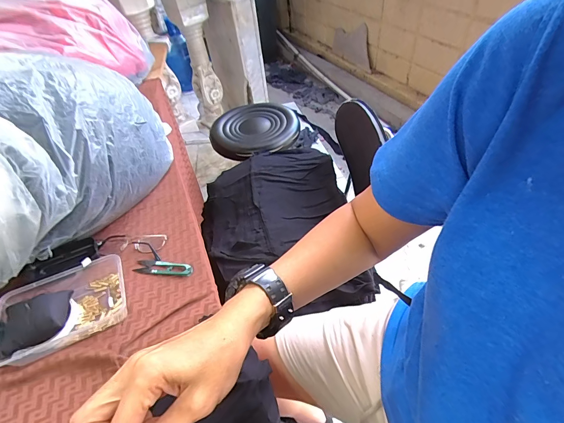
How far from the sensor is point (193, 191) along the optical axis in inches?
42.96

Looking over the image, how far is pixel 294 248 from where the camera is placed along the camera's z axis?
361 millimetres

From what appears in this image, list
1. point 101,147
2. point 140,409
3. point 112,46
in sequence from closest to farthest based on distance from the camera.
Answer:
point 140,409 → point 101,147 → point 112,46

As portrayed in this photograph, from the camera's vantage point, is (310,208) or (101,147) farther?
(310,208)

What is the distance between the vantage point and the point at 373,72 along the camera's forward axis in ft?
6.845

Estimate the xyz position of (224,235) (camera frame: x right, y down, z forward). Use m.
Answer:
(-0.126, 0.053, 0.698)

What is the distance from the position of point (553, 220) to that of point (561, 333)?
7.3cm

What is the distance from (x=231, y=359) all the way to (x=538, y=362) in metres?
0.220

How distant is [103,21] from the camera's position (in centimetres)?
84.3

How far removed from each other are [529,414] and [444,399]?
71 millimetres

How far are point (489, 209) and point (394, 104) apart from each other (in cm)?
176.9

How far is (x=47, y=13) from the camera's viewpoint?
0.782 metres

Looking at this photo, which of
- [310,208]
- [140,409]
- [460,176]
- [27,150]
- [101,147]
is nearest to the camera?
[140,409]

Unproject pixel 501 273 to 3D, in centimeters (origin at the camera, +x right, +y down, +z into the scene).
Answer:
(16.8, 4.8, 24.4)

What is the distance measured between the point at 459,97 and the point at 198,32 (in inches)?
53.35

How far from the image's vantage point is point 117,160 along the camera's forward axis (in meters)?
0.551

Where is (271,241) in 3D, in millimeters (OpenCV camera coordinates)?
(-21, 60, 640)

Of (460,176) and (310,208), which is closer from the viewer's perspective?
(460,176)

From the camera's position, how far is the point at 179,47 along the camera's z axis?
2.303m

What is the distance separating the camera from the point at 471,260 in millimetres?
256

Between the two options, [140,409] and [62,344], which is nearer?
[140,409]

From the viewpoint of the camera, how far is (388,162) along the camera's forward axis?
330 mm

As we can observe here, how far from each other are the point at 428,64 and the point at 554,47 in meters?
1.844
